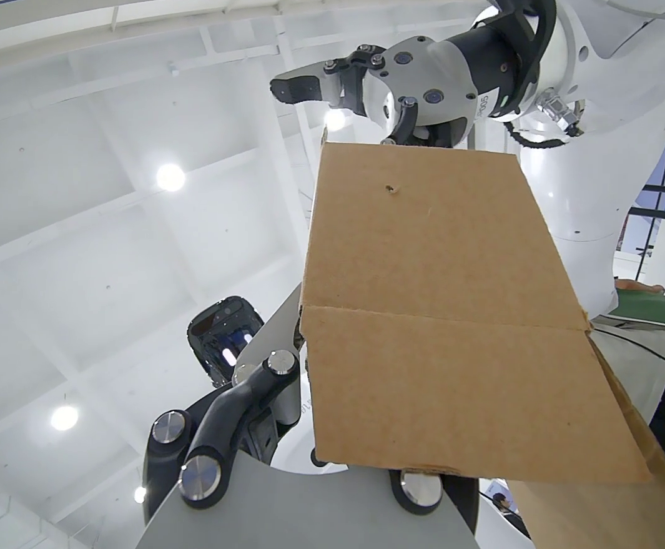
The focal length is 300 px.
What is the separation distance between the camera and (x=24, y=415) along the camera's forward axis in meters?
3.444

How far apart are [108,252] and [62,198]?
740mm

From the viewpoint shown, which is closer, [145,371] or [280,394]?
[280,394]

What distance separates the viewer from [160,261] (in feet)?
12.501

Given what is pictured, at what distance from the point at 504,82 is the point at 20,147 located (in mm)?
4362

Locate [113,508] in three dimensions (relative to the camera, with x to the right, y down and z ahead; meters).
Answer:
(-3.385, 3.609, 4.259)

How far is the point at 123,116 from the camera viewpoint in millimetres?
3077

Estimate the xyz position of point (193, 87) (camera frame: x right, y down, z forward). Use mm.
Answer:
(-1617, -2142, 3308)

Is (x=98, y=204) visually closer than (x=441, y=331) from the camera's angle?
No

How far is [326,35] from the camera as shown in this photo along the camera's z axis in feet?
12.147

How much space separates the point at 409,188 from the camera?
10.2cm

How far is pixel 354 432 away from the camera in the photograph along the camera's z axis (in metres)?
0.063

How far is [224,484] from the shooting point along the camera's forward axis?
0.059 metres

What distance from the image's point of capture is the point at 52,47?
2.380 metres

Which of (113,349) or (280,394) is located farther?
(113,349)

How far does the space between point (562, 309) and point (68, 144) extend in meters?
4.311

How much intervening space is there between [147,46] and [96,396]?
14.220ft
